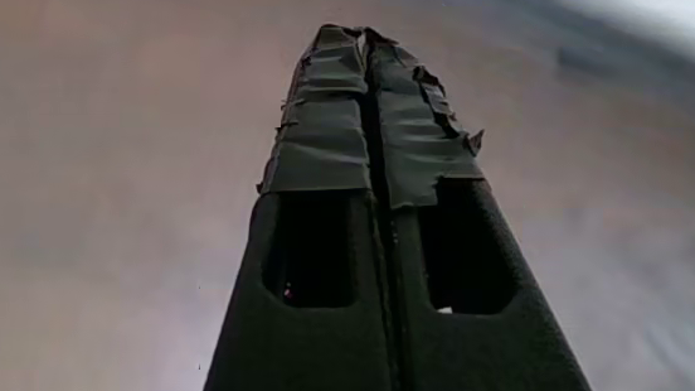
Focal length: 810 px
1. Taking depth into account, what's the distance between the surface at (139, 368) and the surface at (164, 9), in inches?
Close to 8.8 inches.
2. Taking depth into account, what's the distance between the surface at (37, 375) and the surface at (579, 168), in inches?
Close to 15.1 inches.
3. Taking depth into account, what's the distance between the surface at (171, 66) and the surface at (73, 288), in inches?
Close to 5.8 inches.
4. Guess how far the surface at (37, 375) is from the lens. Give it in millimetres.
Looks like 496 millimetres.
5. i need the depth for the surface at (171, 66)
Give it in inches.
About 18.8 inches.
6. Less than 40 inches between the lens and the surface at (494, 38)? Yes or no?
yes
